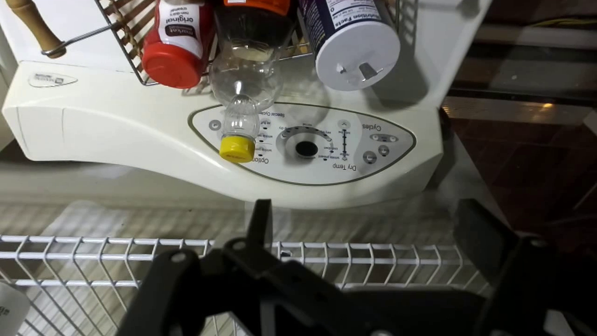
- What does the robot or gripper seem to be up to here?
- Possibly reaching toward items on a dryer
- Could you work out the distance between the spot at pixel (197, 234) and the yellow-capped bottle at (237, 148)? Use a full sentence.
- The Euclidean distance from the spot at pixel (197, 234) to the yellow-capped bottle at (237, 148) measures 18.7 inches.
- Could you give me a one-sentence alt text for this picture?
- A black gripper and a white wire rack in front of a white dryer's control panel, with several bottles and containers nearby.
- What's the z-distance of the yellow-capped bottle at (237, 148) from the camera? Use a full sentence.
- The yellow-capped bottle at (237, 148) lies at roughly 13.5 inches from the camera.
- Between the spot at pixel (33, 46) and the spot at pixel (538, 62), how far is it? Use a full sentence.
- The actual distance between the spot at pixel (538, 62) and the spot at pixel (33, 46) is close to 71.4 inches.
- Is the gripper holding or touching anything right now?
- The black gripper doesn't appear to be holding anything.
